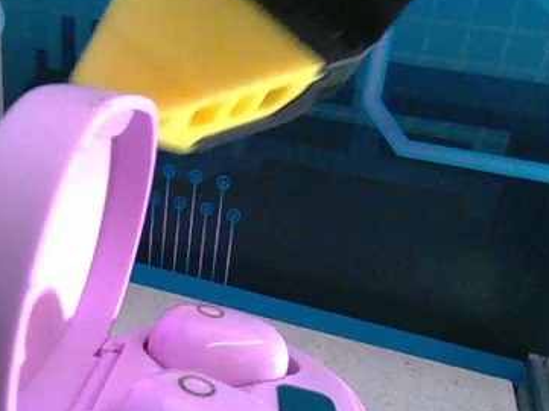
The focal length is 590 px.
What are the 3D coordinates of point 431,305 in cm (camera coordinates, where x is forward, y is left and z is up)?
(69.8, -17.9, -11.6)

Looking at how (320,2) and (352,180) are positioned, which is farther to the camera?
(352,180)

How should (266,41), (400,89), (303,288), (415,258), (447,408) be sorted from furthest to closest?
(303,288)
(415,258)
(400,89)
(447,408)
(266,41)

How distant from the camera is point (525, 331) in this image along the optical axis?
676mm

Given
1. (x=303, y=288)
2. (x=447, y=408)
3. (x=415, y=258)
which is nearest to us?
(x=447, y=408)

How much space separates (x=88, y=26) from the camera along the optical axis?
0.711 metres

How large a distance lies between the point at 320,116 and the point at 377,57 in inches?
3.38

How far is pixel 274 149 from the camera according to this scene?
69.6cm

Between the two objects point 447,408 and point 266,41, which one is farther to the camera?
point 447,408

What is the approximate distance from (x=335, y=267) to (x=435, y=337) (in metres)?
0.142

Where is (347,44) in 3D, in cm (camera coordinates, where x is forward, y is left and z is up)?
(16.1, -1.9, 4.2)

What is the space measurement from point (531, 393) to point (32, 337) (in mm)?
648

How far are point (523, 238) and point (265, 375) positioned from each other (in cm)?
62.4

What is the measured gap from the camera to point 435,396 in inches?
22.92

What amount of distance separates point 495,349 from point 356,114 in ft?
1.016

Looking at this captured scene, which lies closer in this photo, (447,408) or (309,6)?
(309,6)

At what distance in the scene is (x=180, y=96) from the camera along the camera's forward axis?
0.129 meters

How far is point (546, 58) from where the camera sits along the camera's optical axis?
1.976 ft

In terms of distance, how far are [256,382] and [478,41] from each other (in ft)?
1.957

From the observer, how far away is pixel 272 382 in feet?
0.274

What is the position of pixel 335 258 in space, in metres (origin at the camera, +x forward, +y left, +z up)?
(0.713, -0.071, -0.063)

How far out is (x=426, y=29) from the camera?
2.039 feet

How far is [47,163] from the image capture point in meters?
0.050
